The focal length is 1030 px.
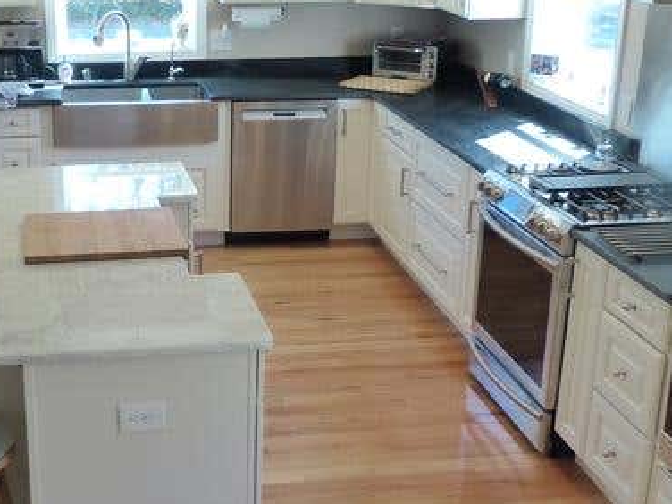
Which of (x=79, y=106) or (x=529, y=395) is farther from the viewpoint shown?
(x=79, y=106)

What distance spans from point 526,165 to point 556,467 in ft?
3.99

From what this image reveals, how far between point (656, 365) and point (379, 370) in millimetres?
1509

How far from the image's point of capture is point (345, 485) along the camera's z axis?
11.9 feet

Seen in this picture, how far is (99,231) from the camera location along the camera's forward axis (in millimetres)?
3241

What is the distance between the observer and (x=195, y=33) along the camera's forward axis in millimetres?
6013

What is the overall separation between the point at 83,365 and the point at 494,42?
12.4ft

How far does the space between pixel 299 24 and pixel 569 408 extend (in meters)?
3.24

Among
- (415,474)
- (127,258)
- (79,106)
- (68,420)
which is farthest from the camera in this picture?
(79,106)

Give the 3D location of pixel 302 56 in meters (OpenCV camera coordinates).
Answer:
(-0.20, -1.18, 6.22)

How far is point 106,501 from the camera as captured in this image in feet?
8.82

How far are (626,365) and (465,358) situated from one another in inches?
53.6

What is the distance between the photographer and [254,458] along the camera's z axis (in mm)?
2762

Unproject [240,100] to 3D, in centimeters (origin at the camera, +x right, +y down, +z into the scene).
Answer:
(-51, -81, 548)

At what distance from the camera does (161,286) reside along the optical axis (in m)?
2.91

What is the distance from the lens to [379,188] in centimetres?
574

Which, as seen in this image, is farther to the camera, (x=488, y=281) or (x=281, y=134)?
(x=281, y=134)

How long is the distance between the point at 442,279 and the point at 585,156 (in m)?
0.89

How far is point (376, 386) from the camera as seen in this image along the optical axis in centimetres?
434

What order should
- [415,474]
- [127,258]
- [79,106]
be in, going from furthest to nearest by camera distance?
[79,106], [415,474], [127,258]

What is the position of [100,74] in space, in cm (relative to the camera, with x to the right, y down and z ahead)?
(-137, -104, 588)

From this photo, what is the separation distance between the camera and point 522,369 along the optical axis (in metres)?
3.99

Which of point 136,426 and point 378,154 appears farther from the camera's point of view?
point 378,154
